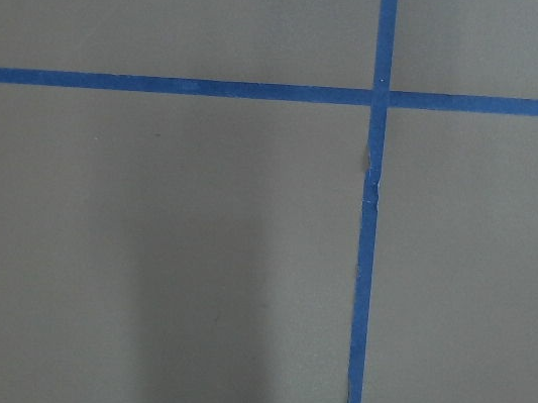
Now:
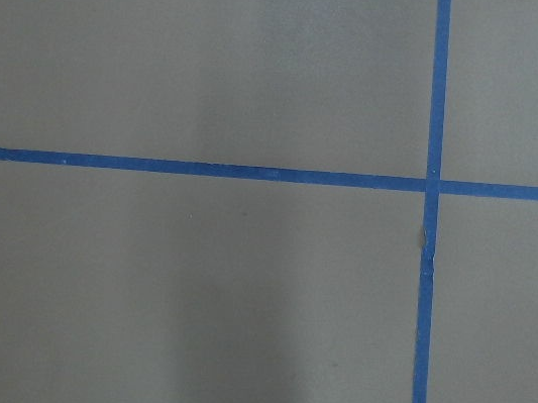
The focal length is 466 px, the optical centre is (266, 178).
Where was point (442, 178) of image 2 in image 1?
[392, 89]
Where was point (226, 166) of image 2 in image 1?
[134, 77]
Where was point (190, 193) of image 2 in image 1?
[93, 111]
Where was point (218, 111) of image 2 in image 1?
[123, 9]
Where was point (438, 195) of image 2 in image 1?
[386, 109]
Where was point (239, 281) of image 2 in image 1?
[154, 213]
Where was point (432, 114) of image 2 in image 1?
[382, 10]
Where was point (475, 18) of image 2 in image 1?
out of view
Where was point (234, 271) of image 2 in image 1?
[148, 201]
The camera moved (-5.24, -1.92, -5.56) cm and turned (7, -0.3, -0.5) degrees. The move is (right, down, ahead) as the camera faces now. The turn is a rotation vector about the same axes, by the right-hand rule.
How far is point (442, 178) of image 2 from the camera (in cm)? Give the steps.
In image 1: (392, 89)
Lens distortion: small
Corrected for the turn = (392, 89) rotated by (-7, 0.3, 0.5) degrees = (393, 148)
Disparity in x = 393 − 442 = -49 px
Pixels from centre = 393 − 266 = 127 px
Depth = (focal length × move right − pixels from centre × move ahead) / disparity = (466 × (-5.24) − 127 × (-5.56)) / (-49) = (-2441.84 − (-706.12)) / (-49) = -1735.72 / (-49) = 35.4 cm
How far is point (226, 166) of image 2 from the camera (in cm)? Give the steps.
In image 1: (134, 77)
Lens distortion: small
Corrected for the turn = (134, 77) rotated by (-7, 0.3, 0.5) degrees = (140, 134)
Disparity in x = 140 − 226 = -86 px
Pixels from centre = 140 − 266 = -126 px
Depth = (focal length × move right − pixels from centre × move ahead) / disparity = (466 × (-5.24) − (-126) × (-5.56)) / (-86) = (-2441.84 − 700.56) / (-86) = -3142.4 / (-86) = 36.5 cm
